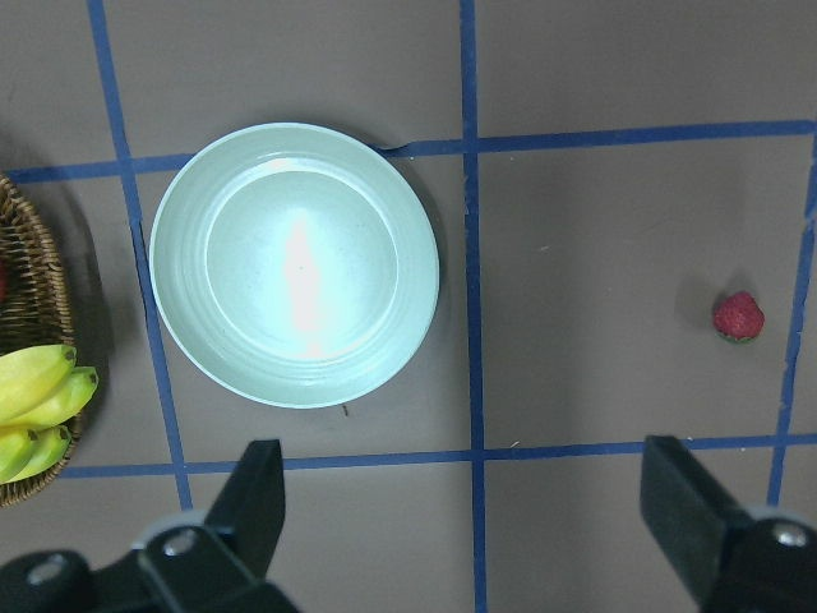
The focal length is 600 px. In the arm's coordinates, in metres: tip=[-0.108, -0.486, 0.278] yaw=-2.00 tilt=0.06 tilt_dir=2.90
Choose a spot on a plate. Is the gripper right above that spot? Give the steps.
Plate: at (296, 267)
Spot straight below the gripper: (439, 263)
Gap right in the picture ≈ -0.101 m
Gap up in the picture ≈ -0.005 m
Picture right, in the arm's axes = (cos(yaw), sin(yaw)) = (cos(-2.00), sin(-2.00)) = (-0.416, -0.909)
Picture up, in the arm's axes = (-sin(yaw), cos(yaw)) = (0.909, -0.416)
Move = gap right × picture right + gap up × picture up = -0.101 × (-0.416, -0.909) + (-0.005) × (0.909, -0.416) = (0.037, 0.094) m
New position = tip + move = (-0.108, -0.486) + (0.037, 0.094) = (-0.071, -0.392) m
Length of the move = √(0.037² + 0.094²) = 0.101 m
Lined up (within 0.02 m)? 0.101 ≥ 0.02, so no
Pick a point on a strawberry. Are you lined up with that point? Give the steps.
Strawberry: at (738, 318)
Spot straight below the gripper: (439, 263)
Gap right in the picture ≈ 0.207 m
Gap up in the picture ≈ -0.044 m
Picture right, in the arm's axes = (cos(yaw), sin(yaw)) = (cos(-2.00), sin(-2.00)) = (-0.416, -0.909)
Picture up, in the arm's axes = (-sin(yaw), cos(yaw)) = (0.909, -0.416)
Move = gap right × picture right + gap up × picture up = 0.207 × (-0.416, -0.909) + (-0.044) × (0.909, -0.416) = (-0.126, -0.170) m
New position = tip + move = (-0.108, -0.486) + (-0.126, -0.170) = (-0.234, -0.656) m
Length of the move = √((-0.126)² + (-0.170)²) = 0.212 m
Lined up (within 0.02 m)? 0.212 ≥ 0.02, so no
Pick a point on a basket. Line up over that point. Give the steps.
Basket: at (35, 309)
Spot straight below the gripper: (439, 263)
Gap right in the picture ≈ -0.292 m
Gap up in the picture ≈ -0.032 m
Picture right, in the arm's axes = (cos(yaw), sin(yaw)) = (cos(-2.00), sin(-2.00)) = (-0.416, -0.909)
Picture up, in the arm's axes = (-sin(yaw), cos(yaw)) = (0.909, -0.416)
Move = gap right × picture right + gap up × picture up = -0.292 × (-0.416, -0.909) + (-0.032) × (0.909, -0.416) = (0.092, 0.279) m
New position = tip + move = (-0.108, -0.486) + (0.092, 0.279) = (-0.016, -0.207) m
Length of the move = √(0.092² + 0.279²) = 0.294 m
Already lined up (within 0.02 m)? 0.294 ≥ 0.02, so no
